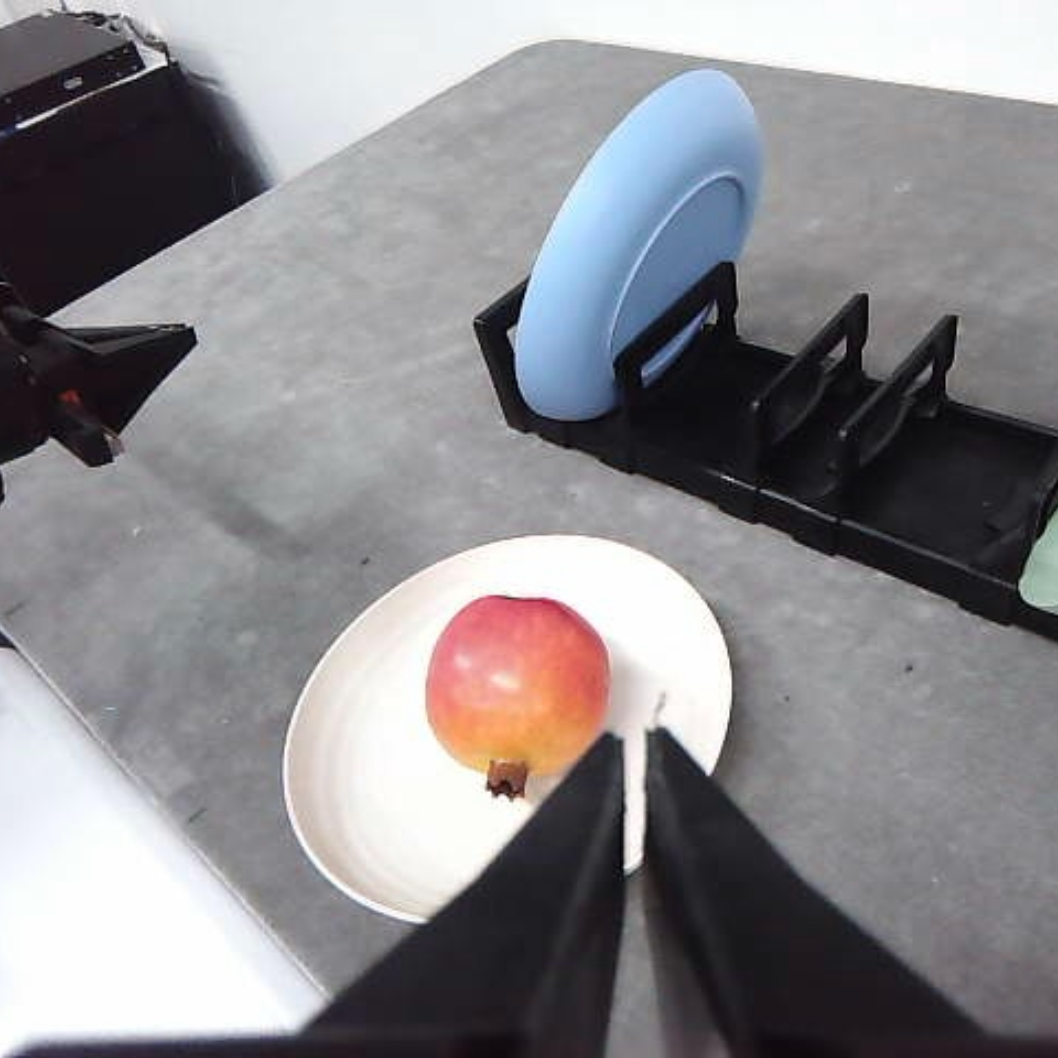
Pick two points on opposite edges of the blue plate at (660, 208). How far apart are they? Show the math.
Physical span ≈ 18.3 cm
Edges: (518, 385), (749, 103)
Apparent span = √((749 − 518)² + (385 − 103)²) = 365 px
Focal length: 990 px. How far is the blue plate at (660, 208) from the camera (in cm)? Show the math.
Distance from the camera = focal length × physical span / apparent span = 990 × 18.3 / 365 = 49.6 cm
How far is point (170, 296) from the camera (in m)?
0.82
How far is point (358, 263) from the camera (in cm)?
80.8
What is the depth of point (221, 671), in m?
0.52
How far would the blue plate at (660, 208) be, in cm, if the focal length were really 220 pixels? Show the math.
Distance from the camera = focal length × physical span / apparent span = 220 × 18.3 / 365 = 11.0 cm
